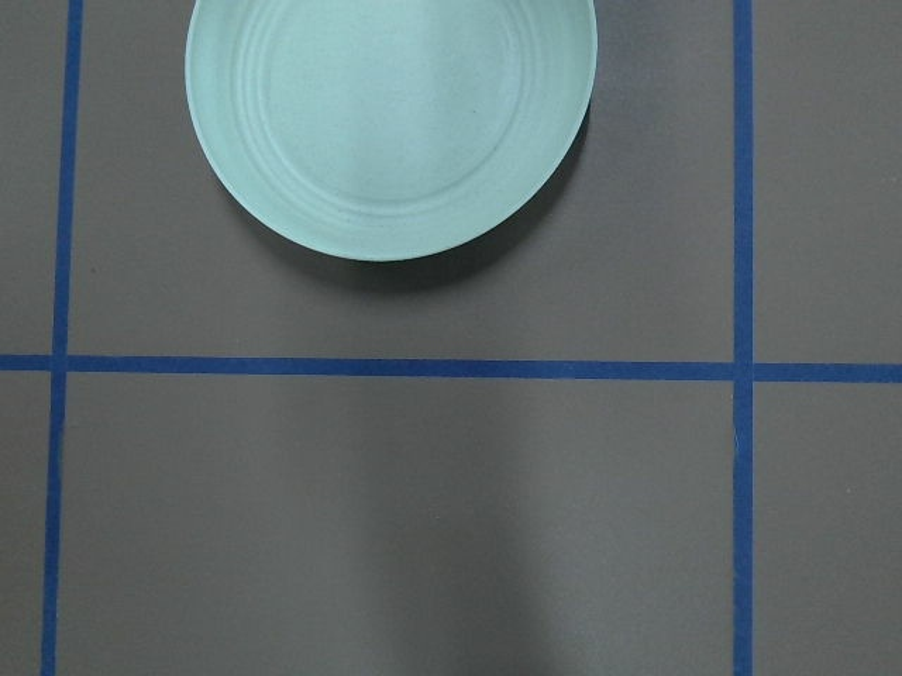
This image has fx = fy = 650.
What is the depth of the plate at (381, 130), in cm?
36.0
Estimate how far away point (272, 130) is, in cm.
38.3
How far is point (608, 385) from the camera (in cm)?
36.7
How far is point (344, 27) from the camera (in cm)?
38.5
